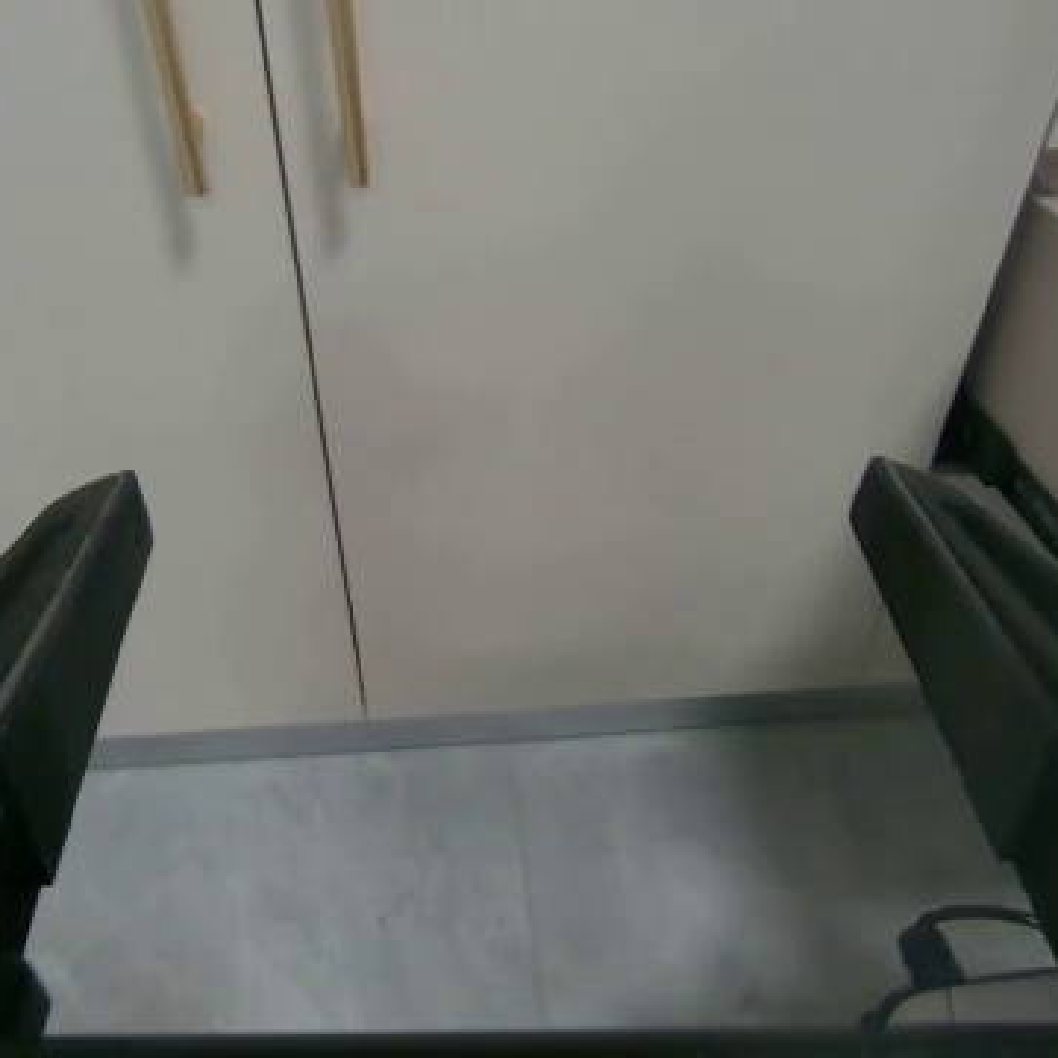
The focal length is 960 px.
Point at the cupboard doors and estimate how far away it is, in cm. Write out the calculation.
Pixel: (615, 351)
Endpoints: (318, 358), (962, 358)
Apparent size = 962 - 318 = 644 px
Physical size ≈ 38.8 cm
Depth = focal length · physical size / apparent size = 960 · 38.8 / 644 = 57.8 cm
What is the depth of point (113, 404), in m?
0.558
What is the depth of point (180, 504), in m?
0.608
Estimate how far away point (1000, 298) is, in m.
0.564
